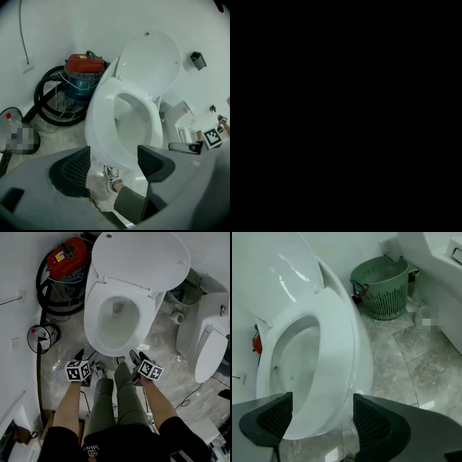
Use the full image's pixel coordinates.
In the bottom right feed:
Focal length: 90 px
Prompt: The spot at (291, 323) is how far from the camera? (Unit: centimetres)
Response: Maybe 29.8cm.

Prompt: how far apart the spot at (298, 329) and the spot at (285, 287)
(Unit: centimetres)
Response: Looks like 17.6cm.

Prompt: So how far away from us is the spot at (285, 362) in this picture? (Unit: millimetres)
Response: It's about 340mm away.

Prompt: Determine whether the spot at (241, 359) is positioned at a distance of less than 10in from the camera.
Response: nope

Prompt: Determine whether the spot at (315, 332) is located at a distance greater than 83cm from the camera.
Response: nope

